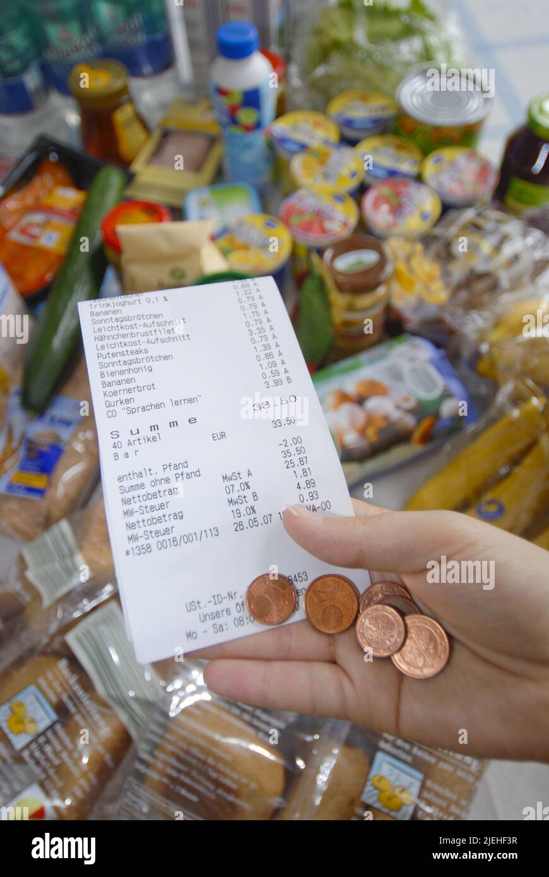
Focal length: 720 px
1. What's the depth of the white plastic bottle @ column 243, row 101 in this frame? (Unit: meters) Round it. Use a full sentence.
From the viewpoint of this photo, the white plastic bottle @ column 243, row 101 is 0.72 m away.
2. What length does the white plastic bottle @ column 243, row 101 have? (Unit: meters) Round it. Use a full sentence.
Along its longest axis, the white plastic bottle @ column 243, row 101 measures 0.16 m.
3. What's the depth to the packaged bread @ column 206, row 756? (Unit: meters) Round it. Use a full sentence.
From where the picture was taken, the packaged bread @ column 206, row 756 is about 0.54 m away.
